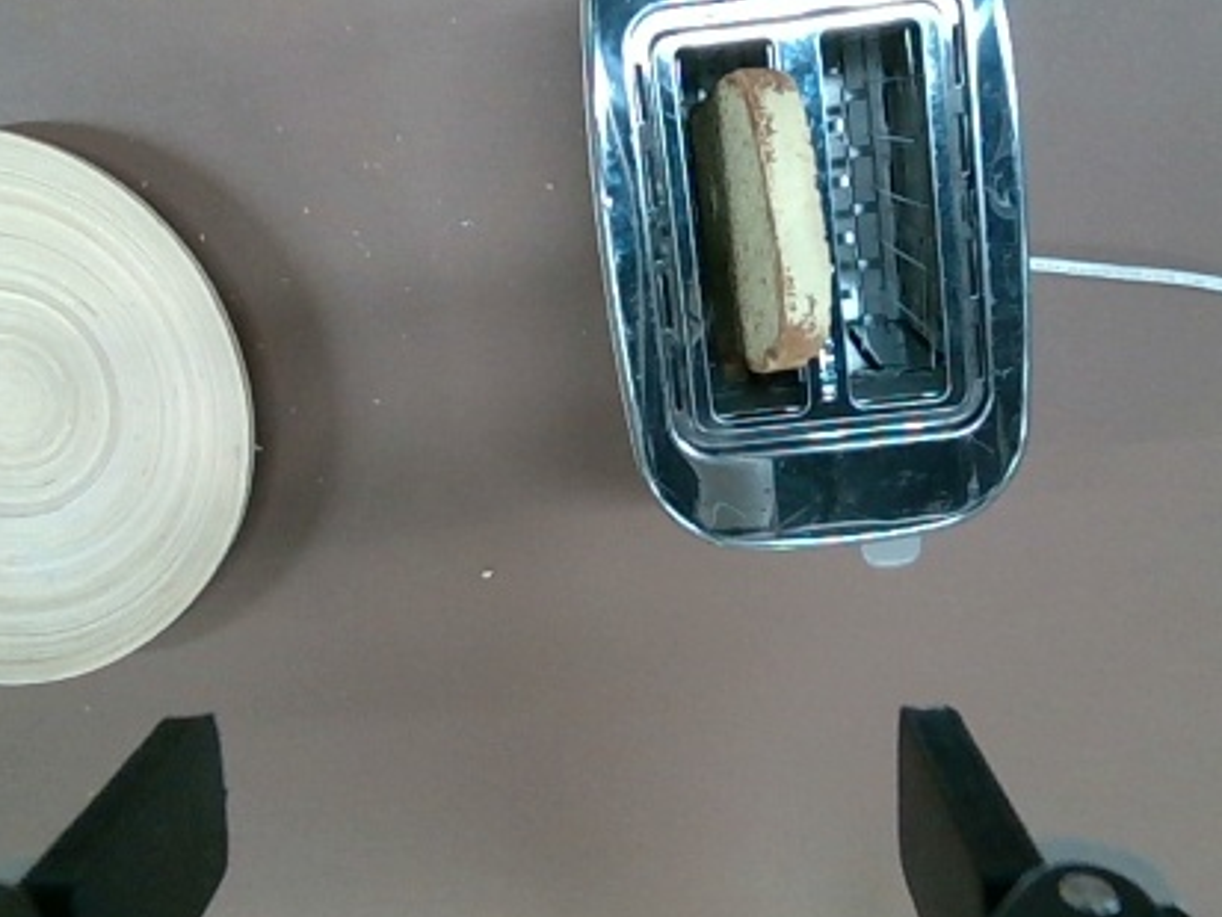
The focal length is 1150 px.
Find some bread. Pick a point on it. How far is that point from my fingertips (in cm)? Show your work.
Where the fingertips would meet: pixel (561, 732), depth ~ 16.4 cm
Bread: pixel (770, 267), depth ~ 39.5 cm
Forward = object depth - fingertip depth = 39.5 - 16.4 = 23.1 cm
Right of the fingertips ~ 5.7 cm
Down from the fingertips ~ -7.6 cm
Straight-line distance = sqrt(forward**2 + right**2 + down**2) = sqrt(23.1**2 + 5.7**2 + (-7.6)**2) = 25.0 cm
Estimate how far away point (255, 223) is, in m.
0.61
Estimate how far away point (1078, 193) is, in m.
0.58
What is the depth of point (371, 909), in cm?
67.7
